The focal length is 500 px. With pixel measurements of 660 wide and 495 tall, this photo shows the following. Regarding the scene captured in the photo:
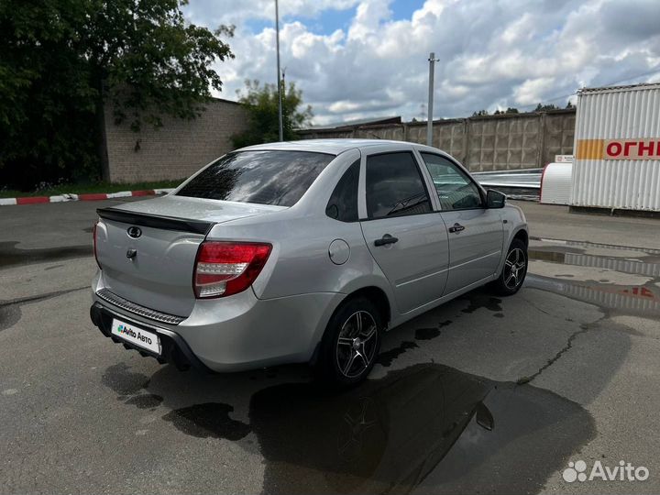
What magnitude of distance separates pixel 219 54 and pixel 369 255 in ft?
63.9

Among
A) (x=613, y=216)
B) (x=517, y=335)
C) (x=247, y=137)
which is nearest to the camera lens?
(x=517, y=335)

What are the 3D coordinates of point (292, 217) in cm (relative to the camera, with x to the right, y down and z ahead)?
(-22, -18, 302)

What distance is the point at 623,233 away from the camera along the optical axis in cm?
1032

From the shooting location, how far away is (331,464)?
2.65 meters

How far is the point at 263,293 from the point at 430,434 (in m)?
1.26

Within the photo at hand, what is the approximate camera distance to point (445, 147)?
20938 millimetres

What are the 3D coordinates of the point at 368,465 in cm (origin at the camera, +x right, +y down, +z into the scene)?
(20, 114, 263)

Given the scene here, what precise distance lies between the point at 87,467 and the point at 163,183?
18.9 m

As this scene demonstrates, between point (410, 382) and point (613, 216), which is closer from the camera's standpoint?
point (410, 382)

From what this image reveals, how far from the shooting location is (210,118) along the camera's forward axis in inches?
896

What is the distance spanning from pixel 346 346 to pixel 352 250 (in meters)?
0.64

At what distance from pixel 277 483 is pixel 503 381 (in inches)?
72.2

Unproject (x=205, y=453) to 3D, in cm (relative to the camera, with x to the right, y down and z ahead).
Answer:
(-68, 112, 274)

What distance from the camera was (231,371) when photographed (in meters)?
2.87

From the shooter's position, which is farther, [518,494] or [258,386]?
[258,386]

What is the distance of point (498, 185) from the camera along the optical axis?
58.6ft

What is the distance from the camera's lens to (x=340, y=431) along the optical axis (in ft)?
9.65

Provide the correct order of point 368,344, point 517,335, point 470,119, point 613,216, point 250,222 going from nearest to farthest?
1. point 250,222
2. point 368,344
3. point 517,335
4. point 613,216
5. point 470,119

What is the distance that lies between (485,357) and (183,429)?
233 centimetres

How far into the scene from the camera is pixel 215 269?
2.76 metres

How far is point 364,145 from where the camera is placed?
3.82 m

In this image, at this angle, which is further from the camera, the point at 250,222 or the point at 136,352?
the point at 136,352
